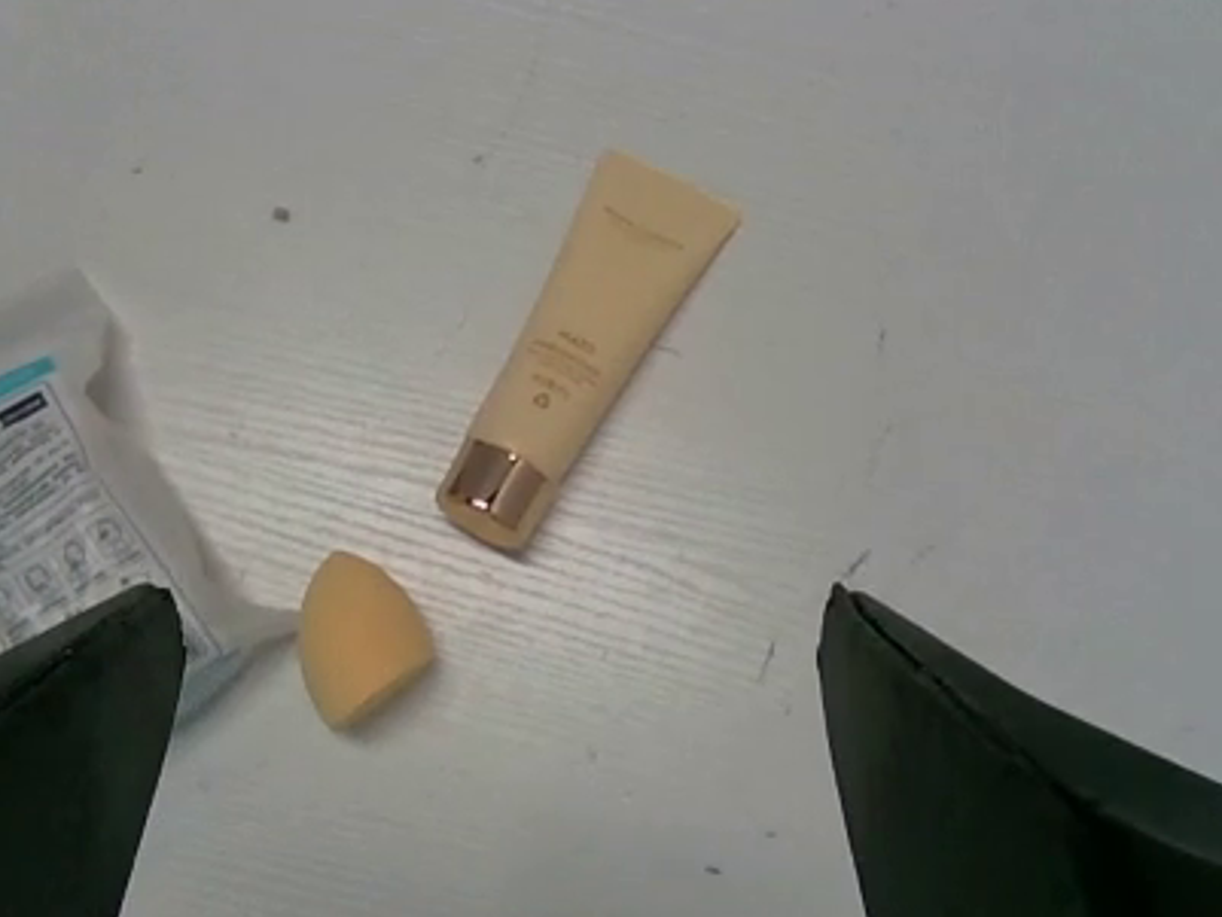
> Does the sponge at <361, 632> fit in 0.08 m of space side to side? Write 1 for yes and 0 for no.
1
> What's the depth of the sponge at <361, 632> in this frame, in metres? Number only.
0.363
